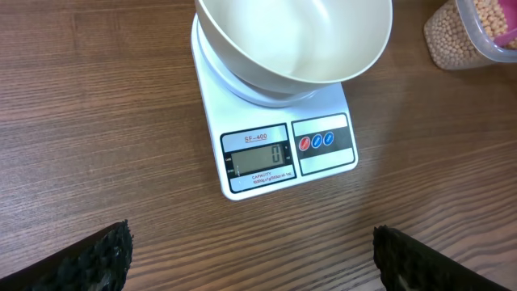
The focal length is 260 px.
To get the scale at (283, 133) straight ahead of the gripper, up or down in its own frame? In the end effector's frame, pointing straight at the scale at (283, 133) requires the gripper to move down.
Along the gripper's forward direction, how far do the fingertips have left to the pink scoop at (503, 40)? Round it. Estimated 0.26 m.
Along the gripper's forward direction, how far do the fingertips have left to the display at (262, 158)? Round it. Estimated 0.15 m.
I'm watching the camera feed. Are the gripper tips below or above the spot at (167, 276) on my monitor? The gripper tips appear above the spot at (167, 276) in the photo.
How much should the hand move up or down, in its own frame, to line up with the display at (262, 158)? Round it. The up/down move of the end effector in its own frame that lines it up with the display at (262, 158) is 0.05 m down.
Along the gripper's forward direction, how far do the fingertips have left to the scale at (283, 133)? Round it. Estimated 0.17 m.
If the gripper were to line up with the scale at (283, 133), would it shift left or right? Going by the photo, right.
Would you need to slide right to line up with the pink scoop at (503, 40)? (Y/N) Y.
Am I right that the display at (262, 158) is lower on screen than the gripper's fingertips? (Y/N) N.
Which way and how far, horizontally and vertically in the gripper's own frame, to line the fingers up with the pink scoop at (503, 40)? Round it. It's 0.29 m right and 0.05 m up in the gripper's frame.
